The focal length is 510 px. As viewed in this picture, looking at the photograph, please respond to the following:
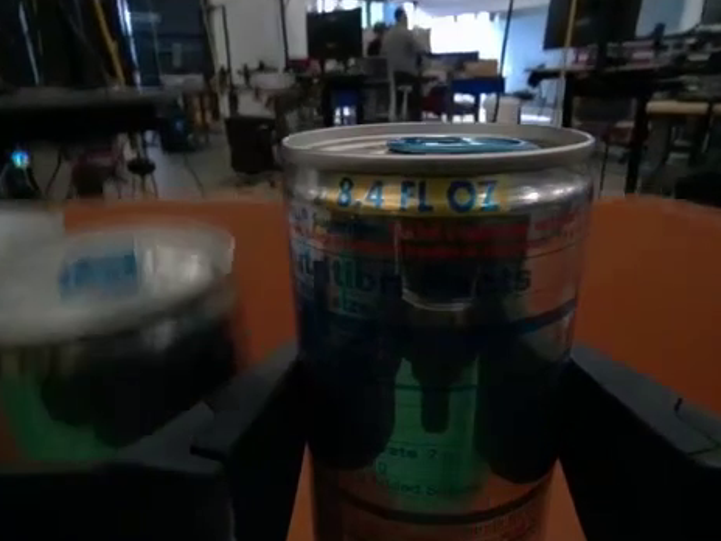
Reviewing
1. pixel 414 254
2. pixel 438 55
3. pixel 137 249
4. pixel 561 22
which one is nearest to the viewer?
pixel 414 254

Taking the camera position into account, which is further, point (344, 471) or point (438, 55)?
point (438, 55)

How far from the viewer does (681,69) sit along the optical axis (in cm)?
234.1

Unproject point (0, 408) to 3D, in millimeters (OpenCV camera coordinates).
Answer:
(-64, 24, 90)

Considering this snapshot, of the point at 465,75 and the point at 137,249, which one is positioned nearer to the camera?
the point at 137,249

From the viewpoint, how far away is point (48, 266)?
0.108m

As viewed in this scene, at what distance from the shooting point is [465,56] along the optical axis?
4.624 meters

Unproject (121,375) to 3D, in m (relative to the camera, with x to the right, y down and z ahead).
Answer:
(-0.041, 0.018, 0.088)

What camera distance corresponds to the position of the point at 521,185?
6.8 cm

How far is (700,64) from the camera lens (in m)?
2.281

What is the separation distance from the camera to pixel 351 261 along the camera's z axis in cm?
7.3

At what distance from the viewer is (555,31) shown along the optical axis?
8.894ft

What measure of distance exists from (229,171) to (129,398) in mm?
4548

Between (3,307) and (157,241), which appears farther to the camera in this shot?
(157,241)

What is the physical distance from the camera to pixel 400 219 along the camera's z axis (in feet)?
0.224

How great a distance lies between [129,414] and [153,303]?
2.0 cm

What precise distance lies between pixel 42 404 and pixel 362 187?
0.222 feet

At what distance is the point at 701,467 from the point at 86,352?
0.297ft

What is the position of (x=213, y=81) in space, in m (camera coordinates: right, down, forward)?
(-1.418, -1.825, 4.879)

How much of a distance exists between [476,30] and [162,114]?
14.260 feet

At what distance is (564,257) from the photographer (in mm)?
74

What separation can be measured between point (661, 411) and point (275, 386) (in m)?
0.056

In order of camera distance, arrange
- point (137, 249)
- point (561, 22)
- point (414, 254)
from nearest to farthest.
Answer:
point (414, 254) → point (137, 249) → point (561, 22)
